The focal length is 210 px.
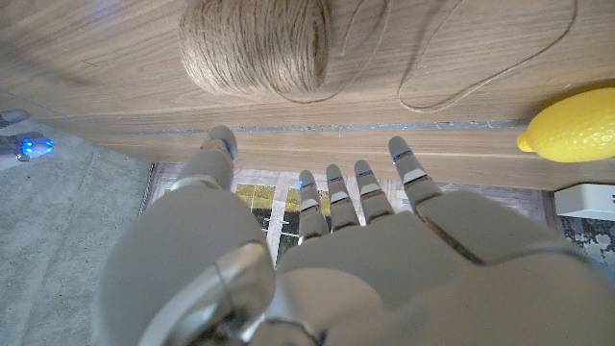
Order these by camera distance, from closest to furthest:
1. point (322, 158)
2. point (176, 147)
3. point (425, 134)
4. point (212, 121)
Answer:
point (425, 134), point (212, 121), point (322, 158), point (176, 147)

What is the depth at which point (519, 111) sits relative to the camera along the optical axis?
0.240m

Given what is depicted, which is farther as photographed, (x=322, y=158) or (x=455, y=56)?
(x=322, y=158)

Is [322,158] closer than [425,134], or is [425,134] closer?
[425,134]

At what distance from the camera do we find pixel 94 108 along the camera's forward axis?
456 millimetres

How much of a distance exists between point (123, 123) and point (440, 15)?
2.127ft

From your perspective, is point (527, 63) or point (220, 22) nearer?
point (220, 22)

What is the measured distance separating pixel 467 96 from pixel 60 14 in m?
0.444

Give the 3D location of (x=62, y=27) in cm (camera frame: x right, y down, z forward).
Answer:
(-27.3, -15.8, 24.3)

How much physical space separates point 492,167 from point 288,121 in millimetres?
377

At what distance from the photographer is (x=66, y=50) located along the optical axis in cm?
28.3

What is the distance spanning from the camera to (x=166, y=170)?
885 mm

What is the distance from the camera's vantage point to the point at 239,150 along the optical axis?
55.3 cm

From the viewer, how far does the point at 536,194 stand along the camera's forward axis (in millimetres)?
452

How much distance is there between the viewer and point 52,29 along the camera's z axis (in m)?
0.249

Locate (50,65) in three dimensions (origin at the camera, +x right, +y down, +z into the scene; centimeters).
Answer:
(-38.6, -15.9, 32.8)

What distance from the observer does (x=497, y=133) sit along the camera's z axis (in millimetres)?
288

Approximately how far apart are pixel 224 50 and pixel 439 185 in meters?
0.546

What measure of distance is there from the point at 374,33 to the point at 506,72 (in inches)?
5.09

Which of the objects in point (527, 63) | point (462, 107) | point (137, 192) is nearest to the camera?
point (527, 63)

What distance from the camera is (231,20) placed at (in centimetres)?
14.4

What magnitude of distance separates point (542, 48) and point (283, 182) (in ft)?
1.854

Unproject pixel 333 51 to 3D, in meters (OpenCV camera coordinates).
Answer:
(0.030, -0.114, 0.209)
